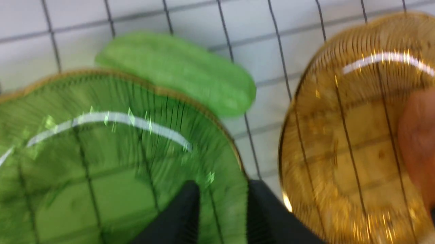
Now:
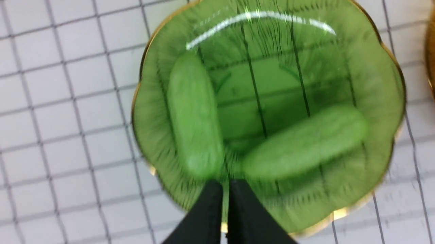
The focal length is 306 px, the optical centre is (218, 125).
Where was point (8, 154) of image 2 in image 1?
out of view
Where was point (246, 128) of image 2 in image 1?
out of view
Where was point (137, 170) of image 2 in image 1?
out of view
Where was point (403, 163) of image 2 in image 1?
out of view
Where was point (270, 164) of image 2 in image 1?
out of view
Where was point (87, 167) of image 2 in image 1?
out of view
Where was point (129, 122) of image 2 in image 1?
out of view
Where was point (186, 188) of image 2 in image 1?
out of view
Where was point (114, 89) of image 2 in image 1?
out of view
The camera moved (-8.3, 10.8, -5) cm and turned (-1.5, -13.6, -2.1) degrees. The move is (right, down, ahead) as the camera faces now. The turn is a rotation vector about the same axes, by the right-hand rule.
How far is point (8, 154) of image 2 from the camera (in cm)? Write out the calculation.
In image 1: out of view, so can't triangulate
Depth by eye ≈ 33.3 cm
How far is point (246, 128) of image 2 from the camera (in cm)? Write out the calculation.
In image 1: out of view, so can't triangulate
Depth by eye ≈ 31.8 cm
